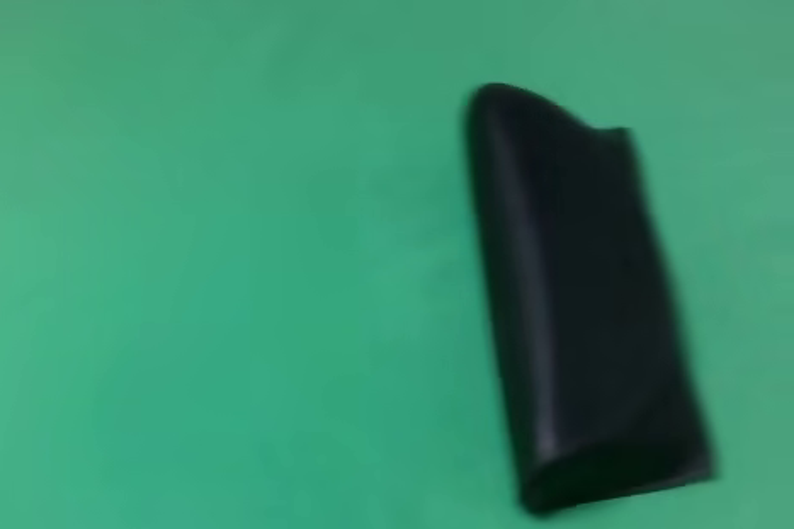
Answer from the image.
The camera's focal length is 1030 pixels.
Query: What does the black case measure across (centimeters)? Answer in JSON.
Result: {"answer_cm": 6}
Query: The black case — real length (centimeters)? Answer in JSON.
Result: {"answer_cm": 15}
